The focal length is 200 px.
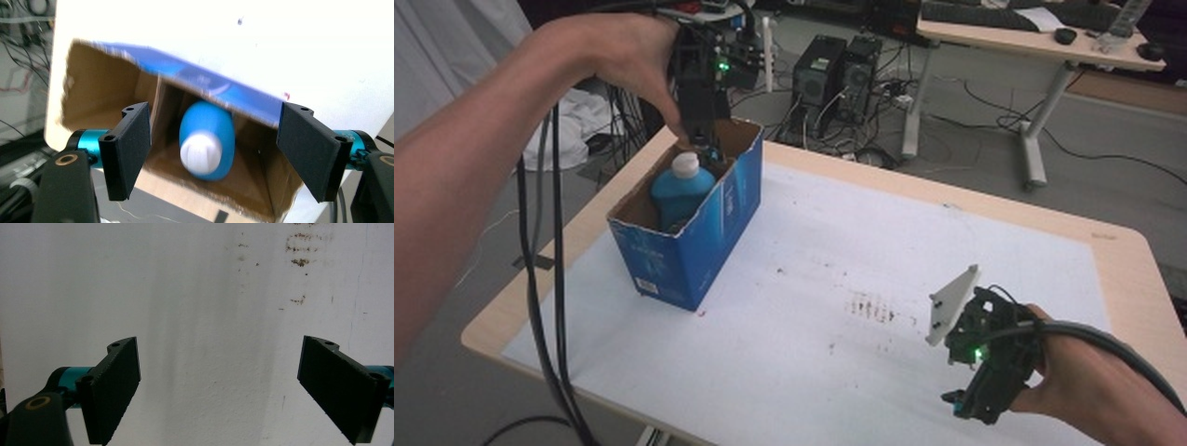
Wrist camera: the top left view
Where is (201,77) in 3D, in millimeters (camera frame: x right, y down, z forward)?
(6, -42, 252)

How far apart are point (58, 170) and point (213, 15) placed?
30.8 centimetres

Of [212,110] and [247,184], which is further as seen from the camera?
[247,184]

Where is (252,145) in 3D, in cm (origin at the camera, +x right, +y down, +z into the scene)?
(9.8, 6.0, 35.9)

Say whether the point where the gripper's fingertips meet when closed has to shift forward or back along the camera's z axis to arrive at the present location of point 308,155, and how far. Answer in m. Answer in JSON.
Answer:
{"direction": "back", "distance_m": 0.033}

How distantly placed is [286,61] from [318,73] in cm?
5.0

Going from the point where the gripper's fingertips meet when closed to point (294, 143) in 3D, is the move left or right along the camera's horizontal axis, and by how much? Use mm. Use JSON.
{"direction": "right", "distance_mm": 35}

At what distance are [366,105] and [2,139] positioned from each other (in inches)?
62.24

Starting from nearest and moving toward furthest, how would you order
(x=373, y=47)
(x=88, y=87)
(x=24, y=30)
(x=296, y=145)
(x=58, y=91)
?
(x=296, y=145) < (x=88, y=87) < (x=373, y=47) < (x=58, y=91) < (x=24, y=30)

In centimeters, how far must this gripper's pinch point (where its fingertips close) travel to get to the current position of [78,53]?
18.5

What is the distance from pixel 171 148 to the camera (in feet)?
0.923

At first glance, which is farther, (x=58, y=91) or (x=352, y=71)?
(x=58, y=91)

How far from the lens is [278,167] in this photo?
0.261 meters

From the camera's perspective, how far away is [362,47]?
0.928 ft

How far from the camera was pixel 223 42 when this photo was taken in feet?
1.041

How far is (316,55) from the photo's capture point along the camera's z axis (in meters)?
0.297

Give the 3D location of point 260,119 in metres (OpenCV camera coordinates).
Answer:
(0.057, 0.007, 0.181)

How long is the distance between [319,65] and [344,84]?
0.047m

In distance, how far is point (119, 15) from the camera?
13.41 inches

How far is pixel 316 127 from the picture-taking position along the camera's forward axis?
0.252 ft

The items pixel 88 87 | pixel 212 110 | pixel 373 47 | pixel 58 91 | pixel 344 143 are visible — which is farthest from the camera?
pixel 58 91

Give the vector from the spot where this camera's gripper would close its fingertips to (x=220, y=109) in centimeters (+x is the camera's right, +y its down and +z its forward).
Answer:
(1.7, -1.0, 11.2)

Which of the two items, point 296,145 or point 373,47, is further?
point 373,47

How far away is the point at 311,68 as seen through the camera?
0.994 ft

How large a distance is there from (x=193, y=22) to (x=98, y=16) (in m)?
0.170

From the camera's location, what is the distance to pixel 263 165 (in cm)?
32.3

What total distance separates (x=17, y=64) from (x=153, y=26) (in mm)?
1175
